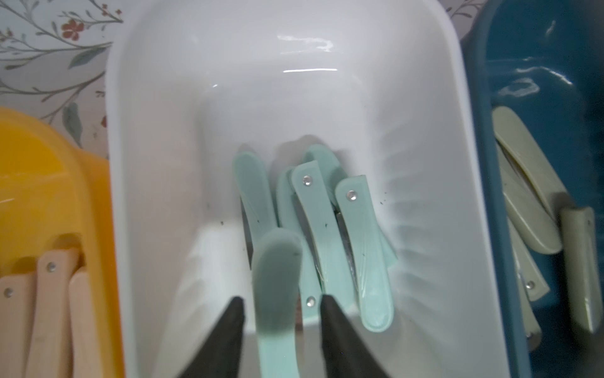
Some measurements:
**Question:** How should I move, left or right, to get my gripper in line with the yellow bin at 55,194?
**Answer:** Left

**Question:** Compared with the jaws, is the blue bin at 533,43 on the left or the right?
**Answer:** Right

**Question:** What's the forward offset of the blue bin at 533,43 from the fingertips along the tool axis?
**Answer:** 0.10 metres

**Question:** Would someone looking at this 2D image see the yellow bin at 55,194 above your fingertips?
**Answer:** Yes

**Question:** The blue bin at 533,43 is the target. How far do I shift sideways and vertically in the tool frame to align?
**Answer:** 0.16 metres to the right and 0.10 metres up

